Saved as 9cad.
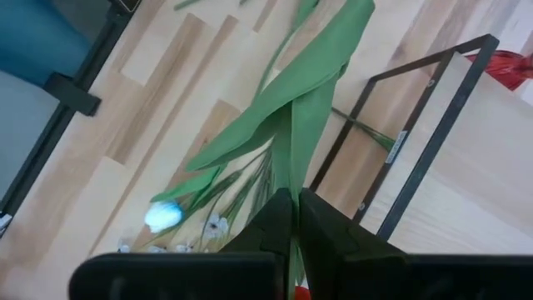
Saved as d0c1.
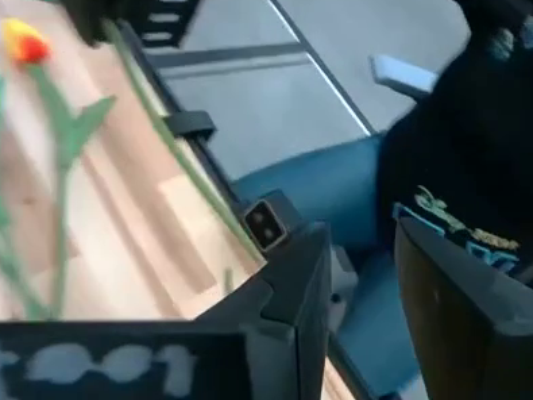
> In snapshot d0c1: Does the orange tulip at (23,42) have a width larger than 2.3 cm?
Yes
